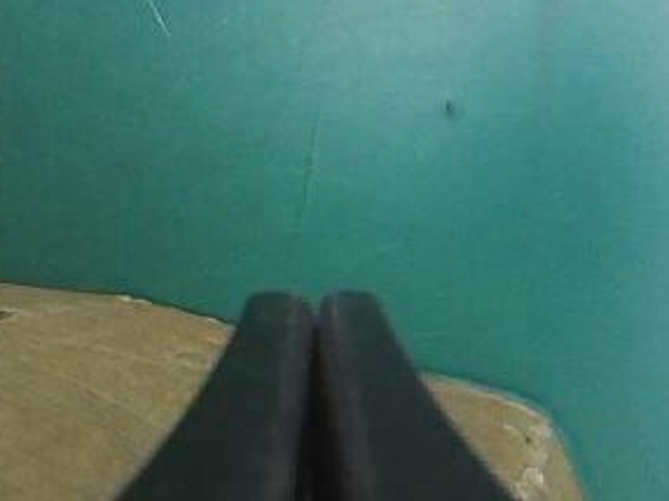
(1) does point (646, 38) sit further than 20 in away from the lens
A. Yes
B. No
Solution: B. No
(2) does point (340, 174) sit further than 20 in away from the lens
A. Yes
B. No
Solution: B. No
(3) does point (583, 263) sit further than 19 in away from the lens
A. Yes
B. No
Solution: B. No
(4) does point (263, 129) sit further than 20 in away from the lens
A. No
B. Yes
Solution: A. No
